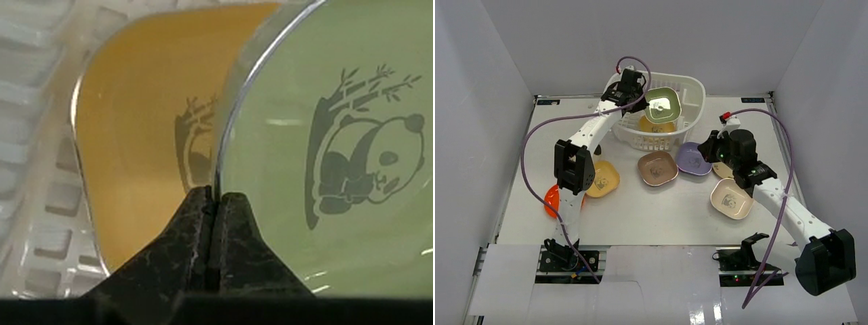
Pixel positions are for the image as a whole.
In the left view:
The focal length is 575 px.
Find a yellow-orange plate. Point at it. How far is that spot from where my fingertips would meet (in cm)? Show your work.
Where the fingertips would meet: at (220, 204), depth ≈ 14.9 cm
Yellow-orange plate: at (136, 127), depth ≈ 28.4 cm
Ahead = object depth − fingertip depth = 28.4 − 14.9 = 13.5 cm
Right of the fingertips ≈ -4.7 cm
Down from the fingertips ≈ -2.3 cm
Total distance = √(ahead² + right² + down²) = √(13.5² + (-4.7)² + (-2.3)²) = 14.5 cm
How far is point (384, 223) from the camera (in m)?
0.214
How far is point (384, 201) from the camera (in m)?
0.209
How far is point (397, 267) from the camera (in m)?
0.218
